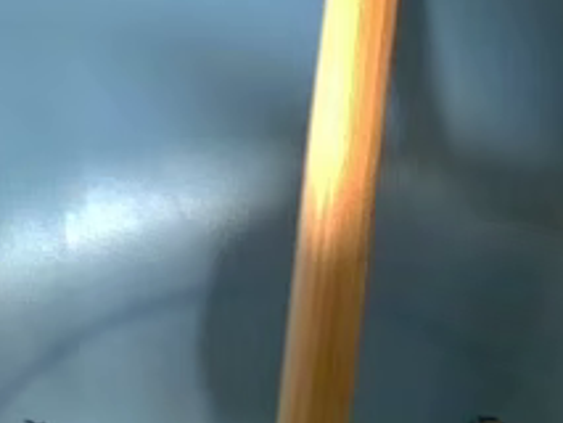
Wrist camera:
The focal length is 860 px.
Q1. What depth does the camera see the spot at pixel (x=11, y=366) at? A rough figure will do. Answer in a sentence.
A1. The range from the camera to the spot at pixel (x=11, y=366) is 0.14 m.

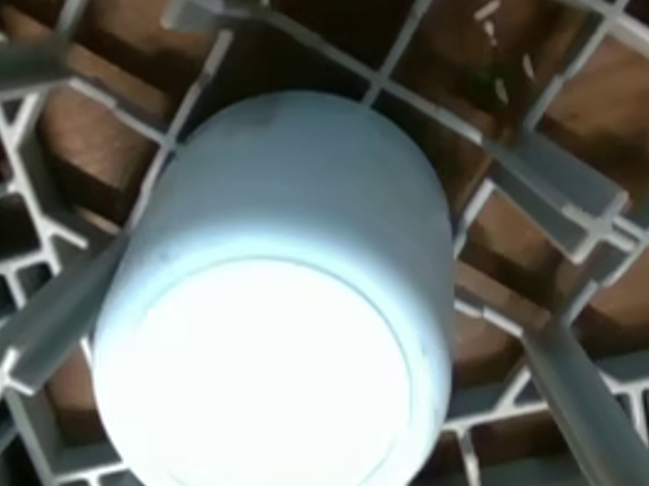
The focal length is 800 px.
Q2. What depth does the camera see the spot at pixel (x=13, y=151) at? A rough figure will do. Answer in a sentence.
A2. The range from the camera to the spot at pixel (x=13, y=151) is 0.21 m.

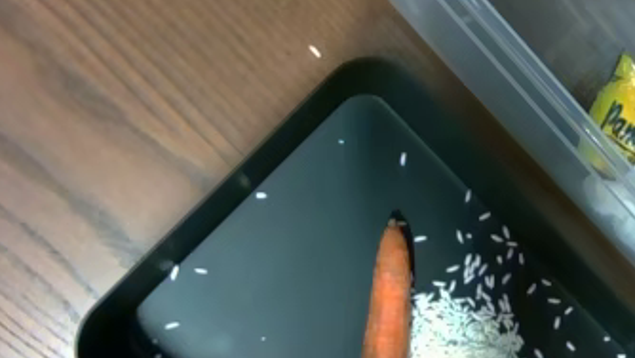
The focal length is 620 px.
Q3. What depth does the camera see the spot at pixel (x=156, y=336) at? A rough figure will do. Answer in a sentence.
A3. The range from the camera to the spot at pixel (x=156, y=336) is 0.30 m.

